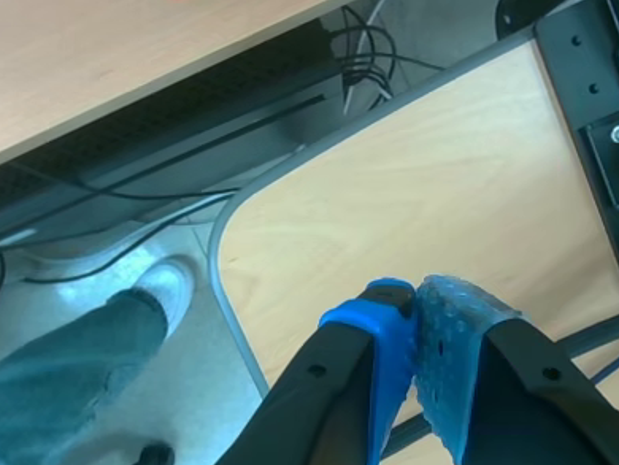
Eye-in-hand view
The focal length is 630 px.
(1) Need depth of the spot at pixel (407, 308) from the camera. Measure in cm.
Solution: 12.1 centimeters
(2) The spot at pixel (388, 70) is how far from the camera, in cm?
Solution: 104.3 centimeters
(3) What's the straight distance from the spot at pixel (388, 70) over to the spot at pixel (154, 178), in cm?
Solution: 51.6 centimeters
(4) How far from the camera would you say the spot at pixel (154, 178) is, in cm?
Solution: 67.1 centimeters
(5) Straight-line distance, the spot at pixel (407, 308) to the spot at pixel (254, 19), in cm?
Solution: 31.5 centimeters
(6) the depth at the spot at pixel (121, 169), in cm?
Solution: 59.1 centimeters
